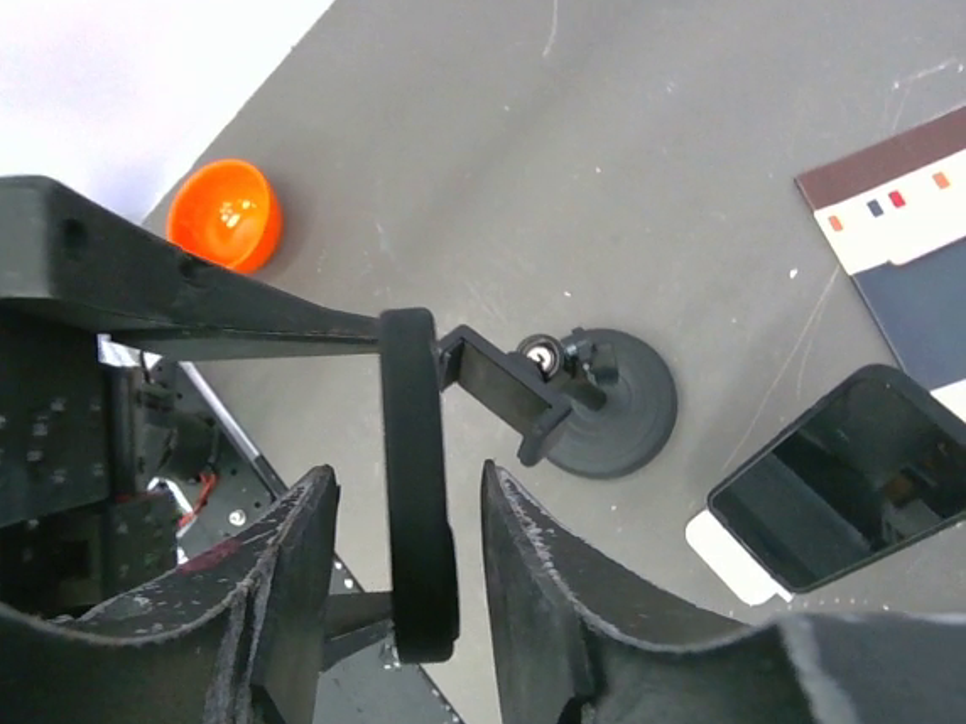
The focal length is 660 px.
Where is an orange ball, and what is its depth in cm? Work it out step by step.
Pixel: (225, 213)
Opposite edges: (181, 188), (281, 238)
Apparent size = sqrt((281 - 181)^2 + (238 - 188)^2) = 112 px
True size: about 10.7 cm
Depth = focal length * true size / apparent size = 660 * 10.7 / 112 = 63.1 cm
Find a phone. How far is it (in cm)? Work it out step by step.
Pixel: (417, 466)
Opposite edges: (410, 308), (428, 662)
Apparent size = sqrt((428 - 410)^2 + (662 - 308)^2) = 354 px
True size: about 7.2 cm
Depth = focal length * true size / apparent size = 660 * 7.2 / 354 = 13.4 cm
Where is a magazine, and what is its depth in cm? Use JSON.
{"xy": [907, 213], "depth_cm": 44.9}
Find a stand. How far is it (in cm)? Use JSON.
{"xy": [637, 419], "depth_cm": 47.6}
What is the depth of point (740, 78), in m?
0.509
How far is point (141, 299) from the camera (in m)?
0.133
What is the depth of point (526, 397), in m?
0.316
